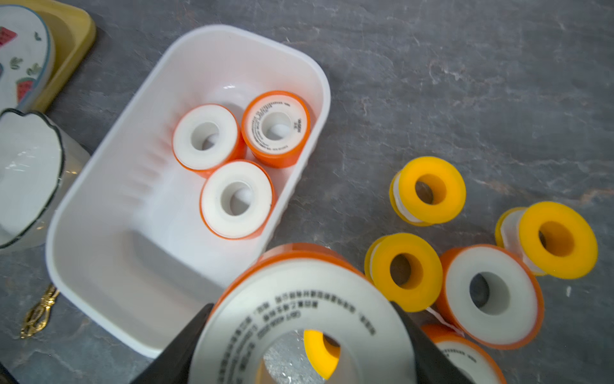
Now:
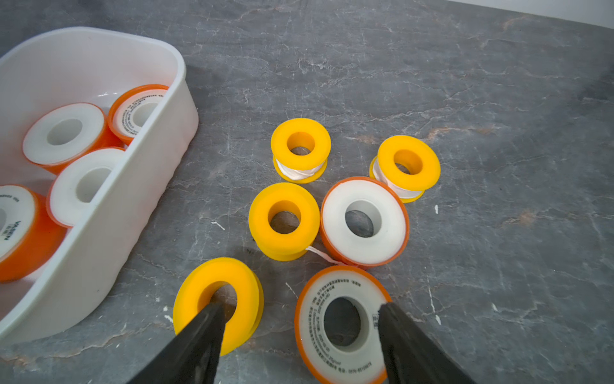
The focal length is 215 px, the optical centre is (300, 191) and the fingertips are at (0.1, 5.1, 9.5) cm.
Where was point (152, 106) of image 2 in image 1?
[277, 115]
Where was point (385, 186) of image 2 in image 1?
[519, 260]
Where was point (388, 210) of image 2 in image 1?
[520, 291]
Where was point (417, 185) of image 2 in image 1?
[563, 270]
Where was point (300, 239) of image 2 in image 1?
[420, 299]
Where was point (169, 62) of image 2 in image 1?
[309, 78]
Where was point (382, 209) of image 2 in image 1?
[513, 288]
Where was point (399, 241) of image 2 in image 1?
[526, 329]
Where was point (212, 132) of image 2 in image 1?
[328, 146]
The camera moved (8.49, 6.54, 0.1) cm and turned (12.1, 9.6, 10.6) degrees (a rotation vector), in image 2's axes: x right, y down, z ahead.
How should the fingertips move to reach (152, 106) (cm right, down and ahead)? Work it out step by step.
Same point in image 1: (277, 115)
Lens distortion: small
Corrected for the turn = (277, 115) rotated by (-12.1, -9.6, -10.6) degrees = (232, 170)
Disparity in x = 232 − 152 = 80 px
Pixels from centre = 232 − 300 = -68 px
Depth = (focal length × move right − pixels from centre × move ahead) ÷ disparity = (215 × 8.49 − (-68) × 0.1) ÷ 80 = (1825.35 − (-6.8)) ÷ 80 = 1832.15 ÷ 80 = 22.9 cm
Right of the camera ≈ -15.8 cm
Down from the camera ≈ -8.4 cm
From the fingertips = (right, down, depth) − fingertips = (-15.8, -8.4, 22.9) − (0.1, 5.1, 9.5) = (-15.9, -13.5, 13.4) cm
Between the fingers? no
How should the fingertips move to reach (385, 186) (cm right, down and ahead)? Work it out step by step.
Same point in image 1: (519, 260)
Lens distortion: small
Corrected for the turn = (519, 260) rotated by (-12.1, -9.6, -10.6) degrees = (479, 263)
Disparity in x = 479 − 385 = 94 px
Pixels from centre = 479 − 300 = 179 px
Depth = (focal length × move right − pixels from centre × move ahead) ÷ disparity = (215 × 8.49 − 179 × 0.1) ÷ 94 = (1825.35 − 17.9) ÷ 94 = 1807.45 ÷ 94 = 19.2 cm
Right of the camera = (x − centre x) × depth ÷ focal length = (385 − 300) × 19.2 ÷ 215 = 7.6 cm
Down from the camera = (y − centre y) × depth ÷ focal length = (186 − 191) × 19.2 ÷ 215 = -0.4 cm
From the fingertips = (right, down, depth) − fingertips = (7.6, -0.4, 19.2) − (0.1, 5.1, 9.5) = (7.5, -5.5, 9.7) cm
Between the fingers? no
